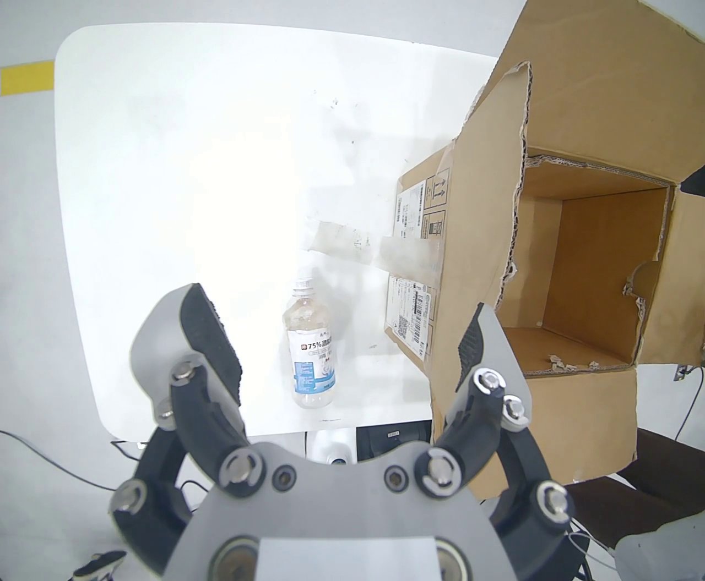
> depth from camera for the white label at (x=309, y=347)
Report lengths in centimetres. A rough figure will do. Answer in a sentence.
The camera is separated from the white label at (x=309, y=347) by 35 cm.
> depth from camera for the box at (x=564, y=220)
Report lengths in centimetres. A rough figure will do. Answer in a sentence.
The camera is separated from the box at (x=564, y=220) by 43 cm.
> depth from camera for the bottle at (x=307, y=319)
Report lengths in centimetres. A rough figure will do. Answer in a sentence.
The camera is separated from the bottle at (x=307, y=319) by 35 cm.
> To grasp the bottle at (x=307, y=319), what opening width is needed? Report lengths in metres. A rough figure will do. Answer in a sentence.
The width of the bottle at (x=307, y=319) is 0.06 m.
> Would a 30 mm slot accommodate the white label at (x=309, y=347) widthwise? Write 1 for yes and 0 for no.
0
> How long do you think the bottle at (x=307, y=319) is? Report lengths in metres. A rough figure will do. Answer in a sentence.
The longest measurement of the bottle at (x=307, y=319) is around 0.20 m.
